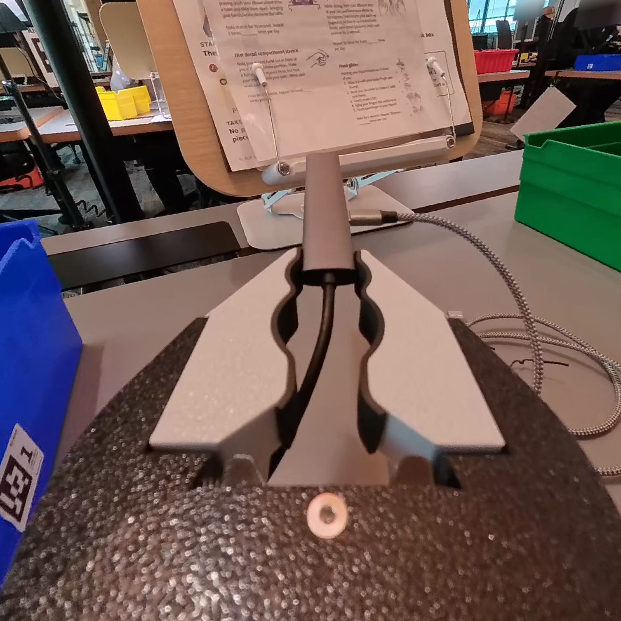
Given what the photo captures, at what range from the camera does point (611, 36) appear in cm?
255.0

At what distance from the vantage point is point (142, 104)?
1.478 metres

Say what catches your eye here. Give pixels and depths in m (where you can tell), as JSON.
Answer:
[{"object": "green bin", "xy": [619, 191], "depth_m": 0.276}, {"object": "braided grey cable", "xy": [531, 326]}, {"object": "paper stand", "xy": [170, 90], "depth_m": 0.266}, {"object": "slim grey adapter", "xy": [325, 211], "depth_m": 0.149}]

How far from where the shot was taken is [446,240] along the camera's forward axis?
0.380m

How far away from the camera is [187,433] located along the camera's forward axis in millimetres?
69

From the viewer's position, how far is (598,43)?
2537mm

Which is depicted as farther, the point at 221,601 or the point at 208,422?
the point at 208,422

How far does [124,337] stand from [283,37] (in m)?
0.298

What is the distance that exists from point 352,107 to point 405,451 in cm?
33.2

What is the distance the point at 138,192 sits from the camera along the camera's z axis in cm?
274.5

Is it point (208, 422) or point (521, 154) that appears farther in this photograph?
point (521, 154)

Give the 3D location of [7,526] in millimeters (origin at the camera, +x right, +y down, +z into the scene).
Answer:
(-130, 92, 160)

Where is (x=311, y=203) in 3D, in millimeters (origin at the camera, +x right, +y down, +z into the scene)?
(1, -52, 155)

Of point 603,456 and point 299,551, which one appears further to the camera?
point 603,456

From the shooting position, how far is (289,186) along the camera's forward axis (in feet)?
1.003

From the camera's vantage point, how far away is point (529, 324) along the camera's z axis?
0.691 ft

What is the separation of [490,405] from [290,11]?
14.37 inches

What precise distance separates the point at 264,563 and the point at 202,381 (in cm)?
4.0
